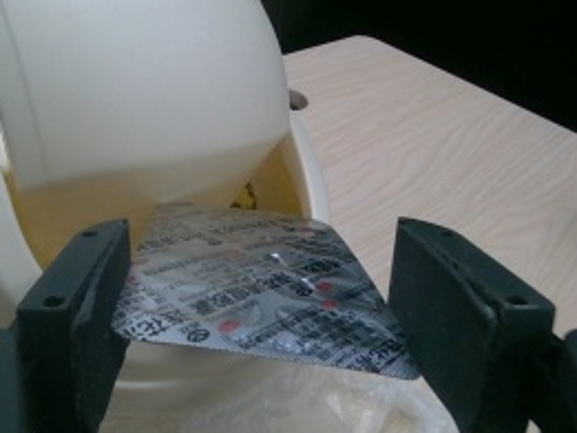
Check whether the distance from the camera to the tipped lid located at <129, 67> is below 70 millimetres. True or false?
false
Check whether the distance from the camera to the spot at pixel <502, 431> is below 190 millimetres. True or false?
true
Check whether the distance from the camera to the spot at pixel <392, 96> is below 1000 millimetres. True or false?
true
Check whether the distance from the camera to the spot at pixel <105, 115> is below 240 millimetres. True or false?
true
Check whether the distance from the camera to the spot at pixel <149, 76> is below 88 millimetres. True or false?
false
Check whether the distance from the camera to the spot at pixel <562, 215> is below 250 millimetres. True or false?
false
